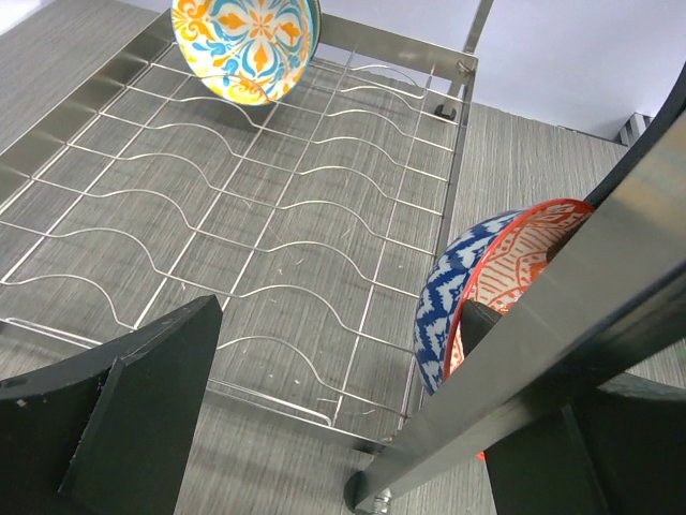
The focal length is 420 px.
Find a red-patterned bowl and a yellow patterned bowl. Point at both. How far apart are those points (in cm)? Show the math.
Red-patterned bowl: pixel (512, 262), depth ~ 20.9 cm
Yellow patterned bowl: pixel (249, 48), depth ~ 35.6 cm
Offset across the image ~ 24.5 cm
Depth offset = 35.6 - 20.9 = 14.7 cm
Total distance = sqrt(offset across the image**2 + depth offset**2) = sqrt(24.5**2 + 14.7**2) = 28.6 cm
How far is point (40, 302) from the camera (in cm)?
28.4
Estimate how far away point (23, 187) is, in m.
0.334
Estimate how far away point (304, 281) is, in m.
0.320
